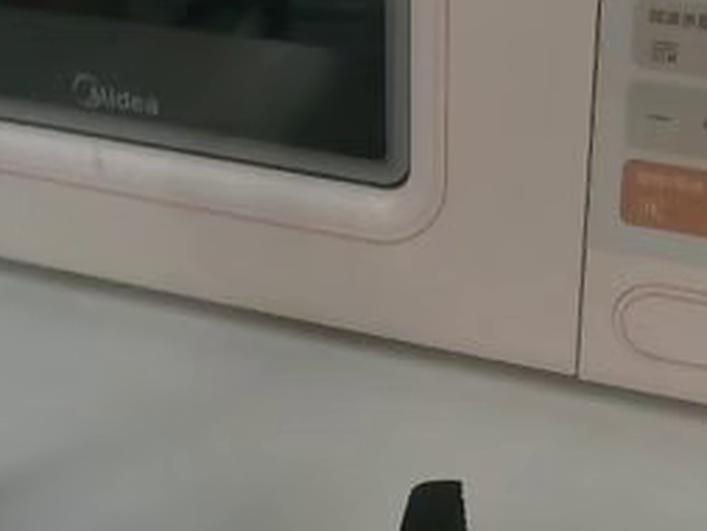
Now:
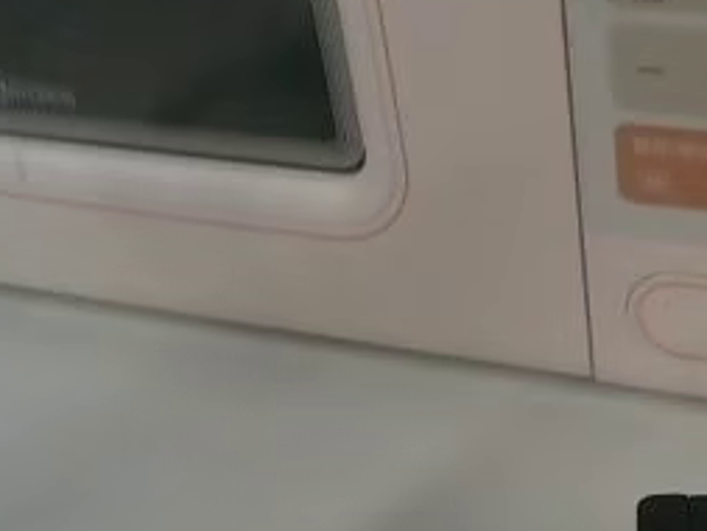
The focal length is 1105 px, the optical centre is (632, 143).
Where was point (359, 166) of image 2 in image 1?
[402, 181]
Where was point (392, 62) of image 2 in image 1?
[448, 97]
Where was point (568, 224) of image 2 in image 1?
[574, 241]
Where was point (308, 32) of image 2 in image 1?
[380, 67]
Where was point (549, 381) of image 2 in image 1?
[533, 383]
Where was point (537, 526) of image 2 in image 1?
[526, 488]
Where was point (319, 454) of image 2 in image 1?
[339, 423]
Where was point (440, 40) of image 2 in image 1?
[491, 81]
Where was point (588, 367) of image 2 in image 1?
[573, 365]
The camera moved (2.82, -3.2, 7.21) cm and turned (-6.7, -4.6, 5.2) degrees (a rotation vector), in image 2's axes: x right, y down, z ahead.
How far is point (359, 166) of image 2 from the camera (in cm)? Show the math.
Match in image 1: (402, 181)
Lens distortion: small
Corrected for the turn = (402, 181) rotated by (6.7, 4.6, -5.2) degrees = (491, 69)
Parallax in x = 491 - 359 = 132 px
Pixels from centre = 491 - 632 = -141 px
Depth = (focal length * move right - pixels from centre * move ahead) / parallax = (1105 * 2.82 - (-141) * 7.21) / 132 = (3116.1 - (-1016.61)) / 132 = 4132.71 / 132 = 31.3 cm
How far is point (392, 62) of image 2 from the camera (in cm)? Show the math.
Match in image 1: (448, 97)
Lens distortion: small
Corrected for the turn = (448, 97) rotated by (6.7, 4.6, -5.2) degrees = (527, -19)
Parallax in x = 527 - 392 = 135 px
Pixels from centre = 527 - 632 = -105 px
Depth = (focal length * move right - pixels from centre * move ahead) / parallax = (1105 * 2.82 - (-105) * 7.21) / 135 = (3116.1 - (-757.05)) / 135 = 3873.15 / 135 = 28.7 cm
